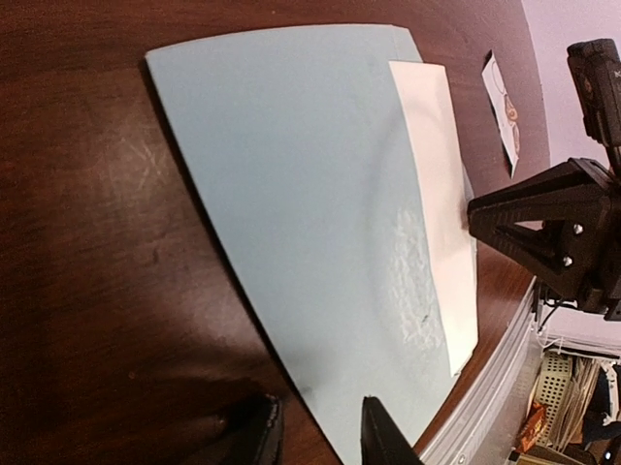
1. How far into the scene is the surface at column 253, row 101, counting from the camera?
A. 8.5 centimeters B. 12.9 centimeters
A. 8.5 centimeters
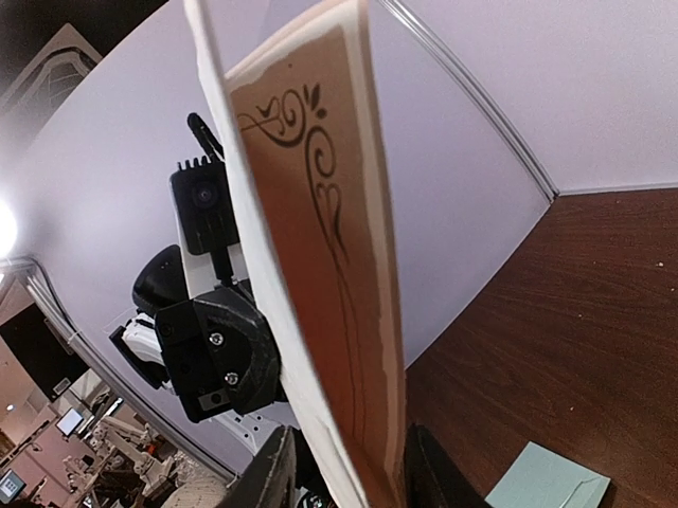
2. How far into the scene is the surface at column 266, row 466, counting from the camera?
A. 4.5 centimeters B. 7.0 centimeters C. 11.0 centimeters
B. 7.0 centimeters
